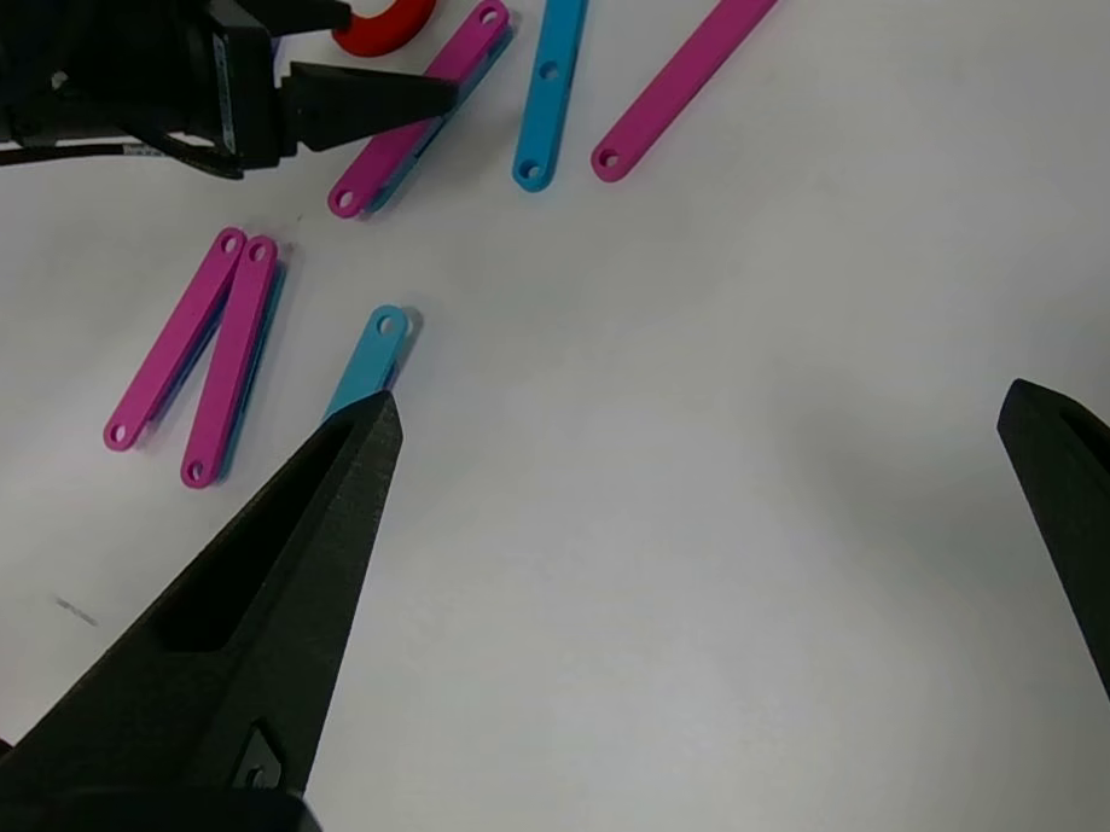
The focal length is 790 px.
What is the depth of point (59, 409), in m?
0.427
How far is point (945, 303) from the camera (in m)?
0.303
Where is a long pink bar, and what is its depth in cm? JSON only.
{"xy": [185, 327], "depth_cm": 39.6}
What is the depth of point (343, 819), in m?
0.332
